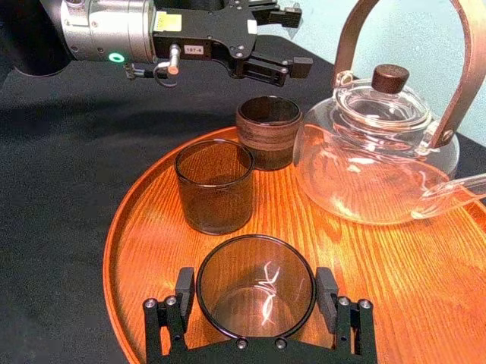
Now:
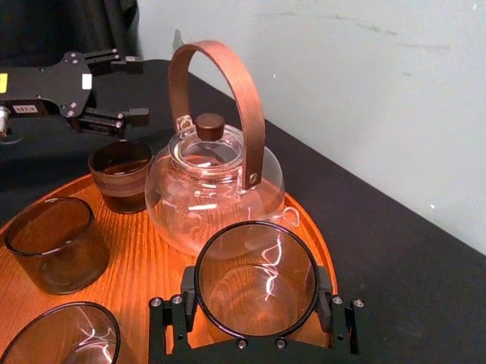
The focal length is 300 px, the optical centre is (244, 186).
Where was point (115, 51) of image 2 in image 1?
[274, 1]
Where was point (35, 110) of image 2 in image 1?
[201, 52]
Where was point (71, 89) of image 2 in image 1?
[239, 33]
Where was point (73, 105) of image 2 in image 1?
[241, 47]
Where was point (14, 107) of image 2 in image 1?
[185, 47]
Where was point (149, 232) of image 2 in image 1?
[290, 190]
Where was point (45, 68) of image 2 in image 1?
[213, 12]
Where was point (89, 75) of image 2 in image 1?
[254, 21]
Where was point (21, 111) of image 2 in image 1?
[190, 51]
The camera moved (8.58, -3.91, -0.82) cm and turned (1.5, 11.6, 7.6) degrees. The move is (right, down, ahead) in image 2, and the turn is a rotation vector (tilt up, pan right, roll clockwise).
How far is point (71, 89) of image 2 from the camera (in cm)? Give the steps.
Same point in image 1: (239, 33)
Lens distortion: small
Without the rotation = (239, 33) rotated by (-1.5, -11.6, -7.6) degrees = (157, 44)
Parallax in x = 157 - 71 = 86 px
Pixels from centre = 157 - 244 = -87 px
Depth = (focal length * move right - pixels from centre * move ahead) / parallax = (300 * 8.58 - (-87) * (-0.82)) / 86 = (2574 - 71.34) / 86 = 2502.66 / 86 = 29.1 cm
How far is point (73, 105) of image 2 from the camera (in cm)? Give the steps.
Same point in image 1: (241, 47)
Lens distortion: small
Without the rotation = (241, 47) rotated by (-1.5, -11.6, -7.6) degrees = (161, 58)
Parallax in x = 161 - 73 = 88 px
Pixels from centre = 161 - 244 = -83 px
Depth = (focal length * move right - pixels from centre * move ahead) / parallax = (300 * 8.58 - (-83) * (-0.82)) / 88 = (2574 - 68.06) / 88 = 2505.94 / 88 = 28.5 cm
